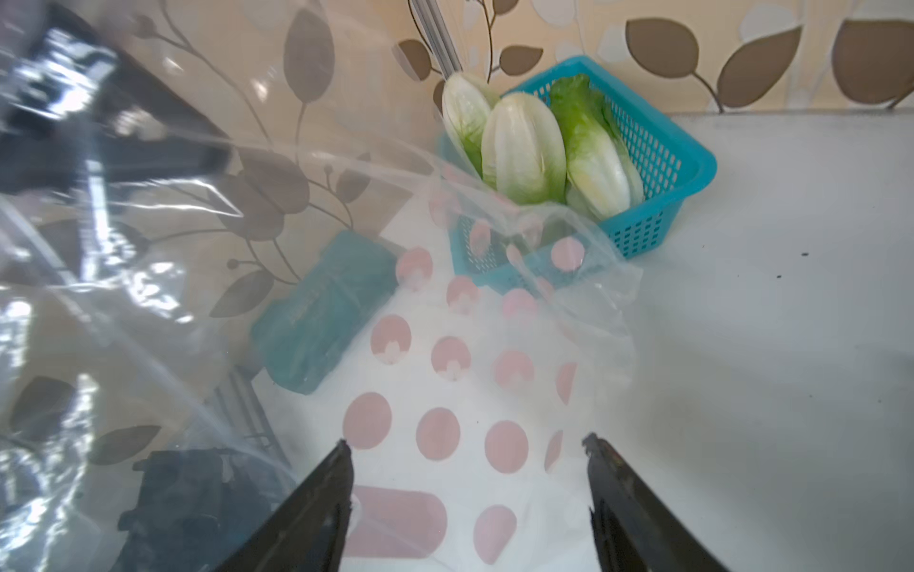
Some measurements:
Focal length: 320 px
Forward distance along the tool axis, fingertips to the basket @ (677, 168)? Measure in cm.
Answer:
27.2 cm.
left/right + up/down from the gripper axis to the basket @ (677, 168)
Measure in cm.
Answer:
21.0 cm right and 3.8 cm up.
